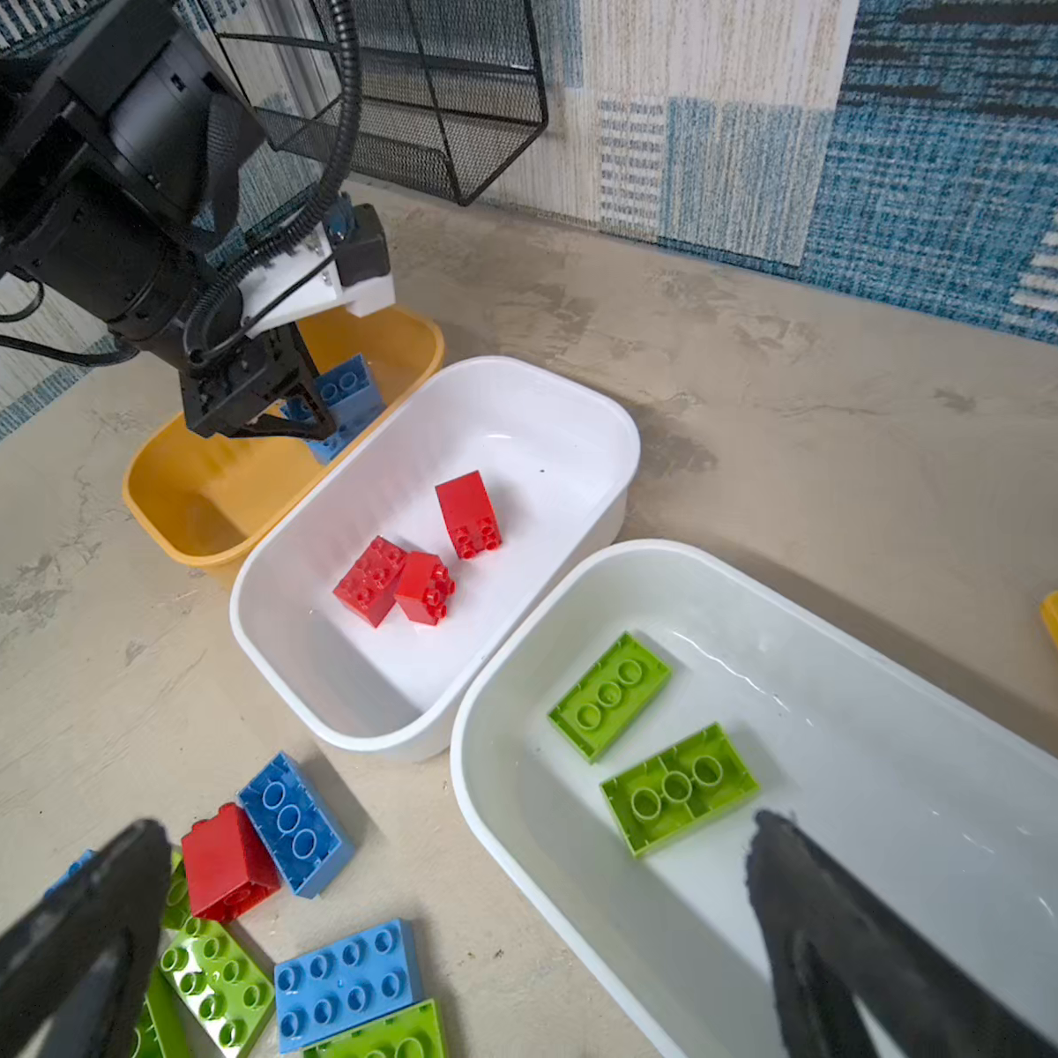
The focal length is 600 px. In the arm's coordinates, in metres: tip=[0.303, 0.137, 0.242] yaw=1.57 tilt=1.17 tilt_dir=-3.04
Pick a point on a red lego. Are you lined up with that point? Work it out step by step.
Red lego: at (224, 857)
Spot straight below the gripper: (568, 978)
Error right in the image ≈ -0.165 m
Error up in the image ≈ 0.049 m
Image right, in the arm's axes = (cos(yaw), sin(yaw)) = (cos(1.57), sin(1.57)) = (0.001, 1.000)
Image up, in the arm's axes = (-sin(yaw), cos(yaw)) = (-1.000, 0.001)
Move = error right · image right + error up · image up = -0.165 · (0.001, 1.000) + 0.049 · (-1.000, 0.001) = (-0.049, -0.165) m
New position = tip + move = (0.303, 0.137) + (-0.049, -0.165) = (0.254, -0.028) m
Distance to move = √((-0.049)² + (-0.165)²) = 0.172 m
Lined up (within 0.02 m)? 0.172 ≥ 0.02, so no
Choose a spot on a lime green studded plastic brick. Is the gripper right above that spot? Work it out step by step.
Lime green studded plastic brick: at (694, 780)
Spot straight below the gripper: (568, 978)
Error right in the image ≈ 0.069 m
Error up in the image ≈ 0.067 m
Image right, in the arm's axes = (cos(yaw), sin(yaw)) = (cos(1.57), sin(1.57)) = (0.001, 1.000)
Image up, in the arm's axes = (-sin(yaw), cos(yaw)) = (-1.000, 0.001)
Move = error right · image right + error up · image up = 0.069 · (0.001, 1.000) + 0.067 · (-1.000, 0.001) = (-0.067, 0.069) m
New position = tip + move = (0.303, 0.137) + (-0.067, 0.069) = (0.236, 0.206) m
Distance to move = √((-0.067)² + 0.069²) = 0.096 m
Lined up (within 0.02 m)? 0.096 ≥ 0.02, so no
